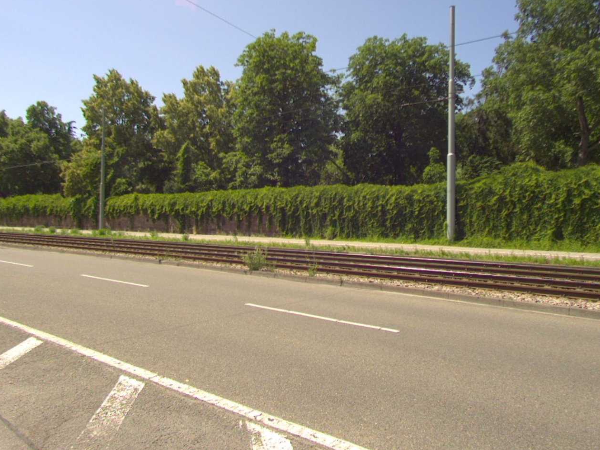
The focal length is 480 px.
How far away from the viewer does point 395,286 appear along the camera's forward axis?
9.60 metres

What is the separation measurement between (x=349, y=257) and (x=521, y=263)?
5831 mm

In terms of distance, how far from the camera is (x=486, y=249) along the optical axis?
63.7 ft

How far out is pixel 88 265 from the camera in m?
14.6

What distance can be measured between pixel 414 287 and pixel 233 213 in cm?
2276

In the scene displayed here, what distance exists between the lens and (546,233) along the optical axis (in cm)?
1887

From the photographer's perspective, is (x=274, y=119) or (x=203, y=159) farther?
(x=203, y=159)

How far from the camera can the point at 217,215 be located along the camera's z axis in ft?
104

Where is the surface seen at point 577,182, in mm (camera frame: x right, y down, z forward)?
(10586, -1599, 18209)

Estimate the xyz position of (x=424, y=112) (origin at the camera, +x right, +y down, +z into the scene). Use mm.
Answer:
(8573, -7556, 32539)

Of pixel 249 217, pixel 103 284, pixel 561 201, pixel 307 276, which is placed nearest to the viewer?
pixel 103 284

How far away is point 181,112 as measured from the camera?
4410 centimetres

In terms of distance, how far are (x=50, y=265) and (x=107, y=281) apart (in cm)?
501

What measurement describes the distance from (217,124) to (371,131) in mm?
17042

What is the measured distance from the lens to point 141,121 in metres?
46.3

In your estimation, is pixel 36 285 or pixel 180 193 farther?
pixel 180 193

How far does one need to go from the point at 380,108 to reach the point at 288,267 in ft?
64.1

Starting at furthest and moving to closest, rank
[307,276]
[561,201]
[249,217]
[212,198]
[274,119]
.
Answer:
[274,119] → [212,198] → [249,217] → [561,201] → [307,276]

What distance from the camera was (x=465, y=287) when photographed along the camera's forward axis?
1039 cm

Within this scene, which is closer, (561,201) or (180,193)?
(561,201)

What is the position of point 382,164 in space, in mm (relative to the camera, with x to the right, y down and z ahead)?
(5702, -4137, 32971)

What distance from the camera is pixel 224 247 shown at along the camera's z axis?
23250mm

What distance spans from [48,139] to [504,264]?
74.3 metres
